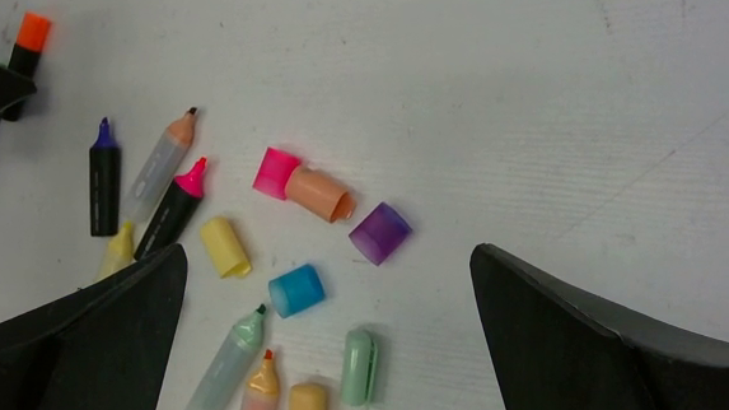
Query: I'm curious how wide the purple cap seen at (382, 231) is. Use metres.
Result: Around 0.031 meters.
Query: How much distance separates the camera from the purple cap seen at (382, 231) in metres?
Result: Around 0.297 meters.
